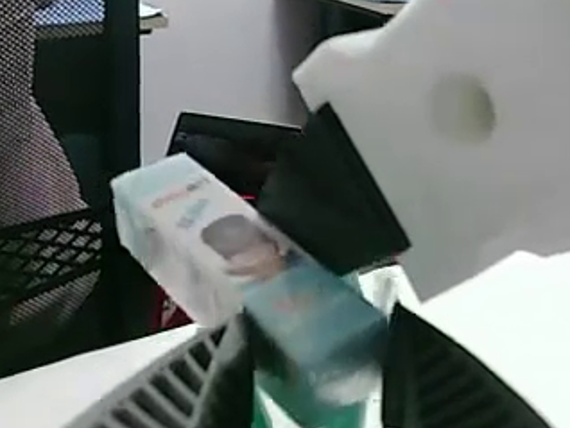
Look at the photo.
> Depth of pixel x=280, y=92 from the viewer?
266.5 cm
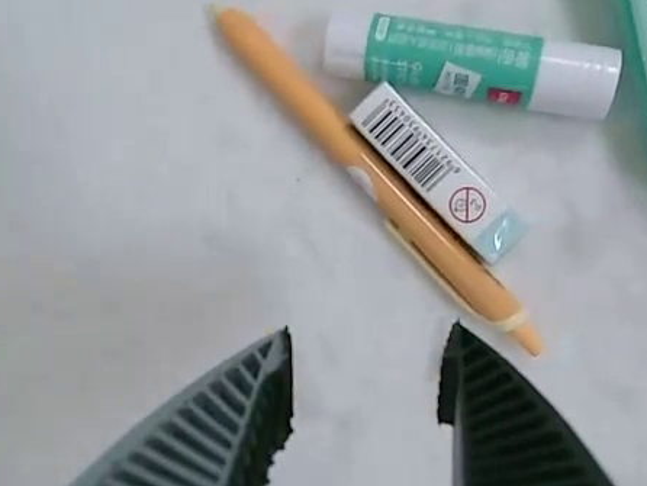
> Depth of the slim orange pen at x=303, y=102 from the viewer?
18.3 cm
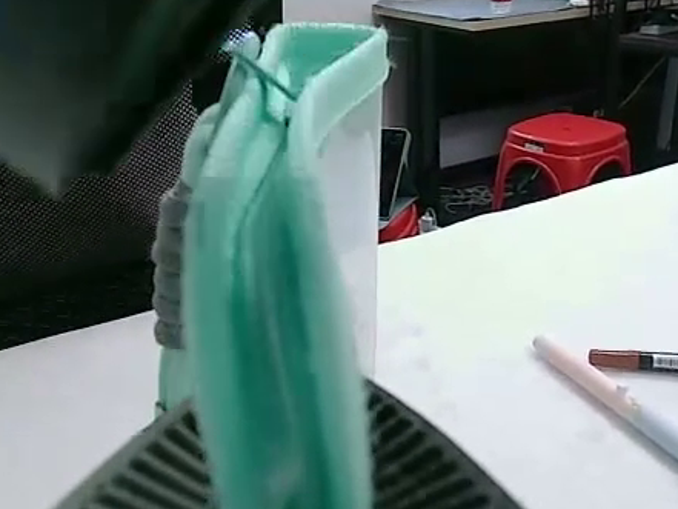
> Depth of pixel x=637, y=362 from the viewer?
46.3 cm
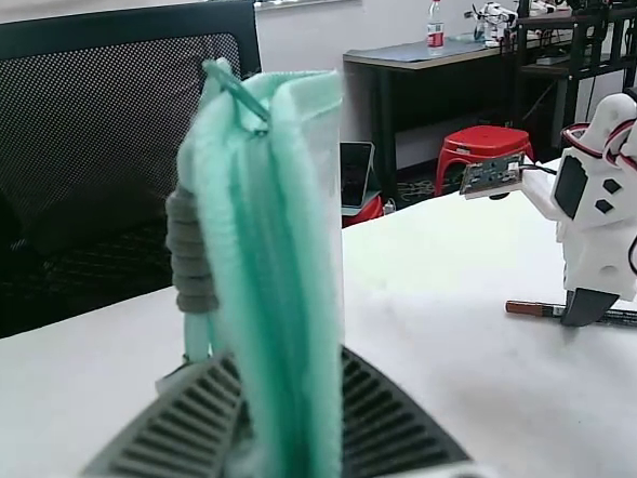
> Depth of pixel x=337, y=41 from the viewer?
239.9 cm
